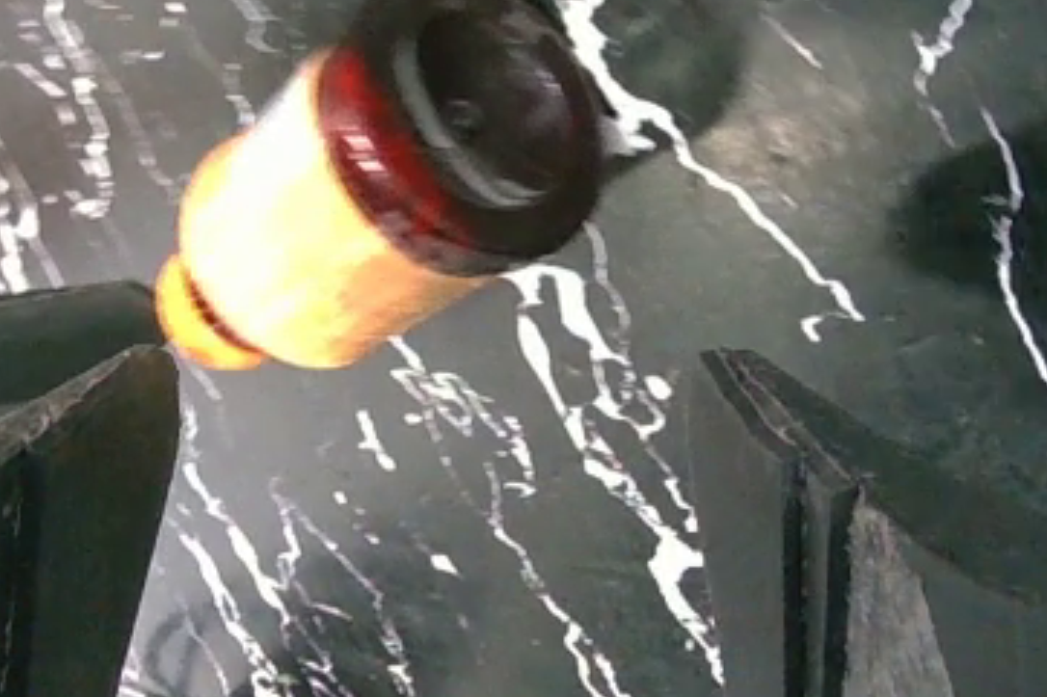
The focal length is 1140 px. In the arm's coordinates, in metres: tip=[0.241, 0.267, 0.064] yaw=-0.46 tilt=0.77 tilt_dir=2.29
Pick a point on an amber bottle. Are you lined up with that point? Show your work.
Amber bottle: pixel (423, 157)
Going straight down, the gripper lands at: (644, 215)
Error right in the image ≈ -0.012 m
Error up in the image ≈ 0.023 m
Image right, in the arm's axes = (cos(yaw), sin(yaw)) = (cos(-0.46), sin(-0.46)) = (0.896, -0.444)
Image up, in the arm's axes = (-sin(yaw), cos(yaw)) = (0.444, 0.896)
Move = error right · image right + error up · image up = -0.012 · (0.896, -0.444) + 0.023 · (0.444, 0.896) = (-0.001, 0.026) m
Goal = tip + move = (0.241, 0.267) + (-0.001, 0.026) = (0.240, 0.293) m
Length of the move = √((-0.001)² + 0.026²) = 0.026 m
Lined up (within 0.02 m)? 0.026 ≥ 0.02, so no
